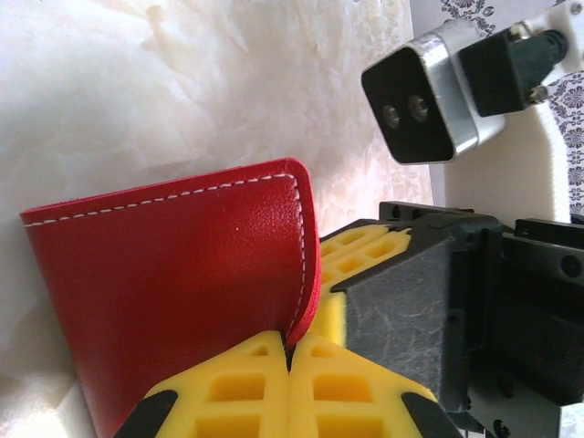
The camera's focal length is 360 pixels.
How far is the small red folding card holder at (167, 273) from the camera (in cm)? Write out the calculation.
True size ≈ 6.8 cm
Edges: (62, 325), (317, 236)
Apparent size = √((317 − 62)² + (325 − 236)²) = 270 px
Depth = focal length × true size / apparent size = 360 × 6.8 / 270 = 9.1 cm
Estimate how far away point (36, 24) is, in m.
0.09
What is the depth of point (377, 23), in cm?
36.8
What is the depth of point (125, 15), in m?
0.12
